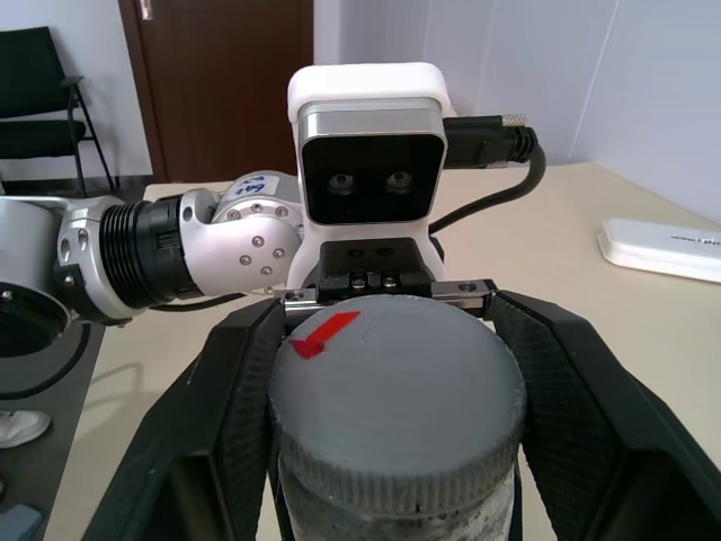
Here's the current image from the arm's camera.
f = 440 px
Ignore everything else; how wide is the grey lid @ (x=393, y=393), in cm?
4.3 centimeters.
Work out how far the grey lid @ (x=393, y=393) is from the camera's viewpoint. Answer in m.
0.077 meters.
